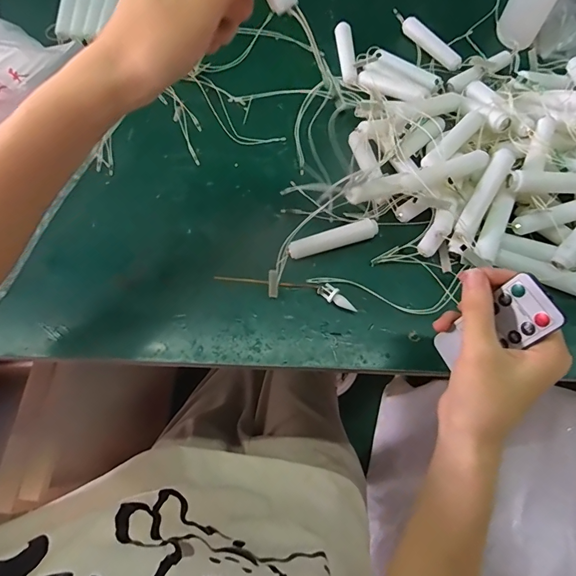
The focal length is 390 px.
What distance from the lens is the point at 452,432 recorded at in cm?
25.2

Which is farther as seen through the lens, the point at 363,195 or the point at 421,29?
the point at 421,29

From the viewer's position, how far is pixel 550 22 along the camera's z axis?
469 mm

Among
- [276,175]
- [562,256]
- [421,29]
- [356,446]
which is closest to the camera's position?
[562,256]

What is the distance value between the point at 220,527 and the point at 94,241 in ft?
1.050

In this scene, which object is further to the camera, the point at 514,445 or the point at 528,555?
the point at 514,445

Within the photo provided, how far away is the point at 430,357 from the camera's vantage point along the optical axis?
34.7 centimetres

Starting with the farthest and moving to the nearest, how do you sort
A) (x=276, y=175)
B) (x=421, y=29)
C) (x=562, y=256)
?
(x=421, y=29)
(x=276, y=175)
(x=562, y=256)

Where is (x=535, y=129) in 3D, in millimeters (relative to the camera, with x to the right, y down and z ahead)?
(241, -154, 382)

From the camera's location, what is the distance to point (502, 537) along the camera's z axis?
0.507 metres

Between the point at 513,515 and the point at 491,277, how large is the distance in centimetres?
42.3

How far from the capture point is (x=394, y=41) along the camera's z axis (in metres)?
0.499

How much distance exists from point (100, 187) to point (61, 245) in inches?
3.08

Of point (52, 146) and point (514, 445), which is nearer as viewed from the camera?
point (52, 146)

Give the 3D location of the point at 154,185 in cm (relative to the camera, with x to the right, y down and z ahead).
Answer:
(-14.7, -11.4, 43.4)

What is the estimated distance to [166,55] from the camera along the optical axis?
211 mm

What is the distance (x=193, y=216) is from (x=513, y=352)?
322 millimetres

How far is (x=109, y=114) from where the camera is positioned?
23.6cm

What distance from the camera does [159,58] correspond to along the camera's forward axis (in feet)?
0.691

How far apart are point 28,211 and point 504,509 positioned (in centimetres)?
63.5

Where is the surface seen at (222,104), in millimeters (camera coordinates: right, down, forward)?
(-78, -220, 472)

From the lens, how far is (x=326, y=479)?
51.3 cm

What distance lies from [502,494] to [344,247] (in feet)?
1.413
